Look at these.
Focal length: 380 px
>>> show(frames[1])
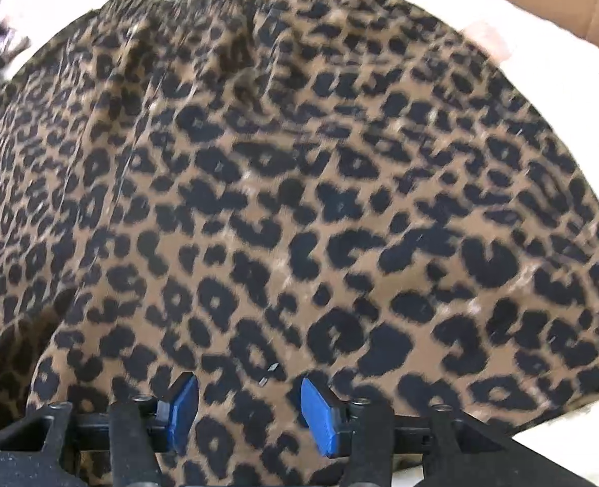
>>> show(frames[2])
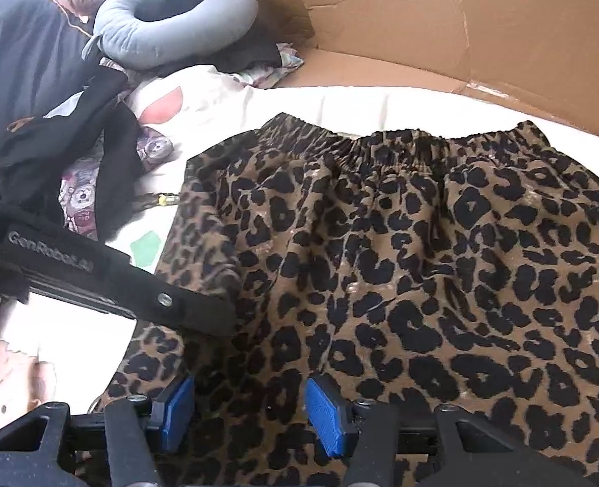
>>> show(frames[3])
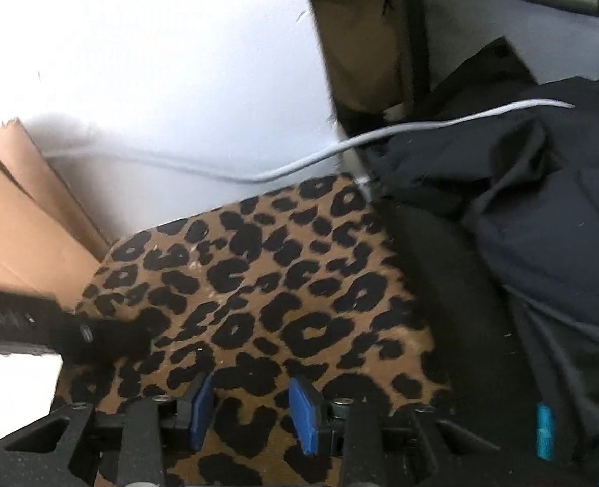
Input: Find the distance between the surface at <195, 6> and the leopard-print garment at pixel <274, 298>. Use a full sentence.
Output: A string stretched from the surface at <195, 6> to the leopard-print garment at pixel <274, 298> would measure 17.4 cm.
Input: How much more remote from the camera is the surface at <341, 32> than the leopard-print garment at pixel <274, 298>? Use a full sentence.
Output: Depth-wise, the surface at <341, 32> exceeds the leopard-print garment at pixel <274, 298> by 28.5 cm.
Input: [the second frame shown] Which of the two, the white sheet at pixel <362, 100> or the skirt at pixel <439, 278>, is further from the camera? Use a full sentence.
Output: Between the skirt at pixel <439, 278> and the white sheet at pixel <362, 100>, the one that lies farther from the camera is the white sheet.
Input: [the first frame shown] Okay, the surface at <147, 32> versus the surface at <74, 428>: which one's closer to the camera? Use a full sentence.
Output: For the surface at <147, 32> versus the surface at <74, 428>, closer to the camera is the surface at <74, 428>.
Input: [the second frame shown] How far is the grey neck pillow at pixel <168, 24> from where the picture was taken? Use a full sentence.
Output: Looking through the camera, the grey neck pillow at pixel <168, 24> is about 48.6 cm away.
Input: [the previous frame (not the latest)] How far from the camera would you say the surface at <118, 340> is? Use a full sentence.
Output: From the lens, the surface at <118, 340> is about 30.4 cm away.
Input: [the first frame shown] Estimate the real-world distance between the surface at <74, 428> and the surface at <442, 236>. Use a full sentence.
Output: Between the surface at <74, 428> and the surface at <442, 236>, the distance is 17.4 cm.
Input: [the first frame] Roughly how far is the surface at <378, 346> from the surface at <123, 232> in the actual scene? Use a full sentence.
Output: The direct distance between the surface at <378, 346> and the surface at <123, 232> works out to 16.3 cm.
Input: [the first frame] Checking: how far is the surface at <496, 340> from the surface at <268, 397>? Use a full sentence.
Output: A straight line from the surface at <496, 340> to the surface at <268, 397> would be 11.8 cm long.
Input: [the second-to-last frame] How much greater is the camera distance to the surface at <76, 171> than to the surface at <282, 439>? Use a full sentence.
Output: Relative to the surface at <282, 439>, the surface at <76, 171> is further back by 19.3 cm.
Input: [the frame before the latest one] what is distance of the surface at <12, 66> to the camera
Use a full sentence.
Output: In camera coordinates, the surface at <12, 66> has a depth of 44.9 cm.
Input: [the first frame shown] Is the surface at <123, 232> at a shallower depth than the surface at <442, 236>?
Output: No
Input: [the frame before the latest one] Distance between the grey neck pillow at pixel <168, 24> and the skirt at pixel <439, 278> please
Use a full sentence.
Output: The straight-line distance between the grey neck pillow at pixel <168, 24> and the skirt at pixel <439, 278> is 53.0 cm.
